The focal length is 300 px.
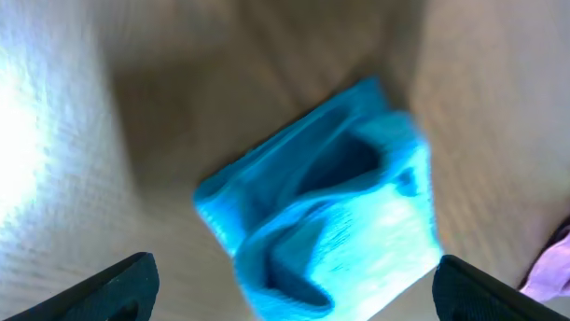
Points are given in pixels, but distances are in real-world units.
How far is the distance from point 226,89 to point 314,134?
50 millimetres

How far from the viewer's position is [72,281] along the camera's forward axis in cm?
14.1

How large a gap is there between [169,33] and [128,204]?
0.252 feet

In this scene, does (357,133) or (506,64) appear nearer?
(357,133)

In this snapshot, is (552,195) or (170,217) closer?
(170,217)

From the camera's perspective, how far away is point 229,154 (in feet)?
0.494

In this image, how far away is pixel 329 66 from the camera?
15.5 centimetres

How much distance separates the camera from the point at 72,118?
0.116 metres

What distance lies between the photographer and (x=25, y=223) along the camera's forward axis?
0.123m

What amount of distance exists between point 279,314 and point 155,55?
14.3 centimetres

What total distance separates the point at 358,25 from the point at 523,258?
1.437ft

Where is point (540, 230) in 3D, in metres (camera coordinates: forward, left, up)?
(0.394, -0.345, -0.095)

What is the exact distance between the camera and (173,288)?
16.7 centimetres

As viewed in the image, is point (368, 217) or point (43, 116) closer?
point (43, 116)

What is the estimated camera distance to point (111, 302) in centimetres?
7.5

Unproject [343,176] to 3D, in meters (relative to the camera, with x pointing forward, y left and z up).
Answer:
(0.161, -0.031, -0.009)

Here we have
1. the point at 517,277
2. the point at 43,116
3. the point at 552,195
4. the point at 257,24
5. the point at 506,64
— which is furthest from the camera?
the point at 517,277

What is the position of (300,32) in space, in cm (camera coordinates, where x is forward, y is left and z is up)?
(14.2, -0.8, 6.0)

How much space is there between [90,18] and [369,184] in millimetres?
133

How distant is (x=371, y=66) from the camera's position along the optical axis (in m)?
0.167

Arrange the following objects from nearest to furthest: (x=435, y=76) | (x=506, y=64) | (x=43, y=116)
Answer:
1. (x=43, y=116)
2. (x=435, y=76)
3. (x=506, y=64)

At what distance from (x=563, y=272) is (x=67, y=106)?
24.84 inches

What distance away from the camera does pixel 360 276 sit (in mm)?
193
